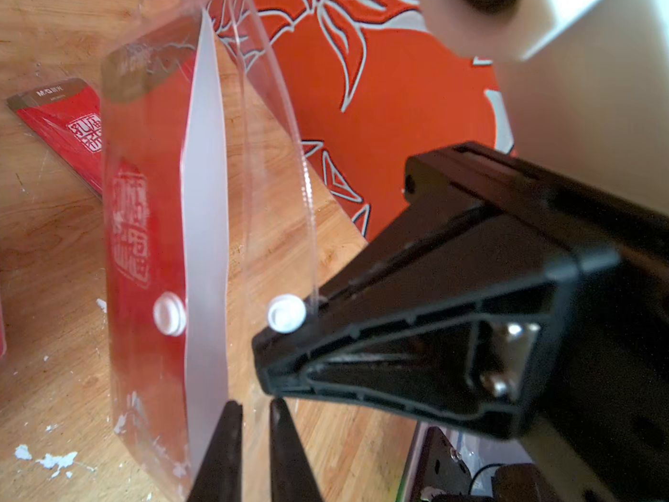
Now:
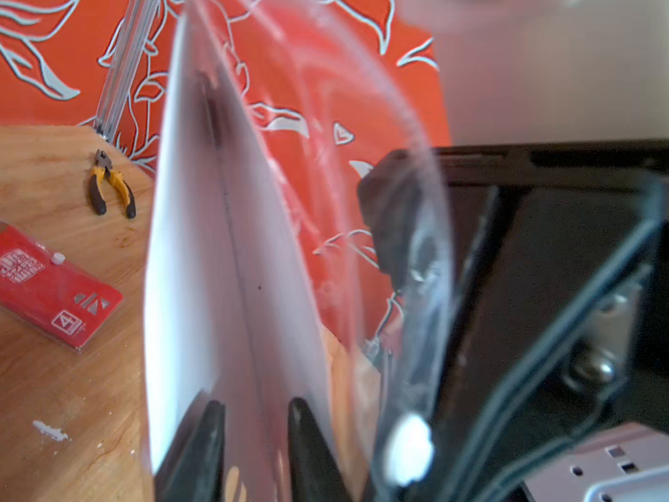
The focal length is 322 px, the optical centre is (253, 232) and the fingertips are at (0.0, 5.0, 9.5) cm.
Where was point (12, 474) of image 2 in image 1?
[75, 345]
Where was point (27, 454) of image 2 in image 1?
[89, 330]
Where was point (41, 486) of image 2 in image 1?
[100, 364]
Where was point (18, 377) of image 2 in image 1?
[86, 251]
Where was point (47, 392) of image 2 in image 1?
[111, 273]
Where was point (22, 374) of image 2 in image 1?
[90, 249]
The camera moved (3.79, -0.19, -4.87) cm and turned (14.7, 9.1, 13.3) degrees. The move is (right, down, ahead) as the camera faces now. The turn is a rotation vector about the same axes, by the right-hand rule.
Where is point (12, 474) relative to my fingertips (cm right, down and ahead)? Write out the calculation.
Match in image 1: (75, 345)
Lens distortion: small, but non-square pixels can throw off triangulation
Depth: about 22.2 cm
Right of the camera: about -16.7 cm
Down from the camera: about 15.7 cm
Offset = (right, down, depth) - fingertips = (-16.7, 15.7, 22.2) - (0.0, 5.0, 9.5) = (-16.7, 10.7, 12.7) cm
Between the fingers? no
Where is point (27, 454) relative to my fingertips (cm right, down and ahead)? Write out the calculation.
Match in image 1: (89, 330)
Lens distortion: small, but non-square pixels can throw off triangulation
Depth: about 23.5 cm
Right of the camera: about -16.6 cm
Down from the camera: about 15.3 cm
Offset = (right, down, depth) - fingertips = (-16.6, 15.3, 23.5) - (0.0, 5.0, 9.5) = (-16.6, 10.3, 14.0) cm
Between the fingers? no
